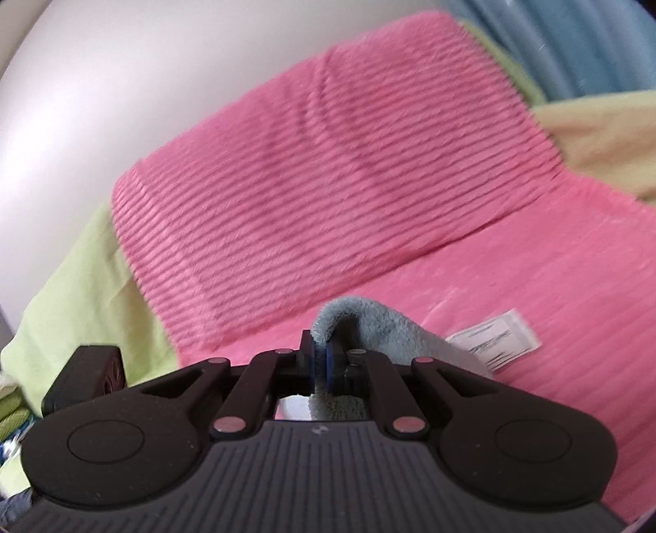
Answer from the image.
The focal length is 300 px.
Operator: Estimate how far the white paper label at x=494, y=340 lies from the cloth at x=369, y=328 in the physical scene.
A. 7.3 in B. 14.9 in C. 10.4 in
Robot: A. 7.3 in
Operator: Which is nearer to the camera, would you say: the cloth at x=369, y=328 or the surface at x=459, y=190?
A. the cloth at x=369, y=328 B. the surface at x=459, y=190
Robot: A. the cloth at x=369, y=328
Operator: Quick one: depth of the surface at x=431, y=163?
A. 9.3 in B. 18.1 in C. 4.8 in D. 35.1 in
Robot: B. 18.1 in
